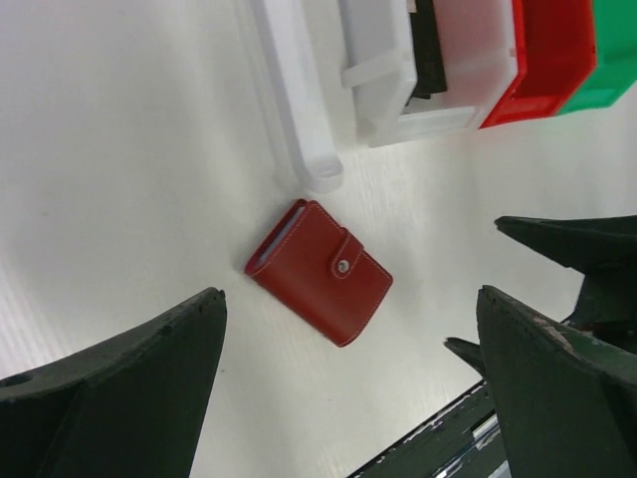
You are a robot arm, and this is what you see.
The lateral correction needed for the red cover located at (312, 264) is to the left.
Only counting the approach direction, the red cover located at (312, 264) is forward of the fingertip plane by 10.8 cm.
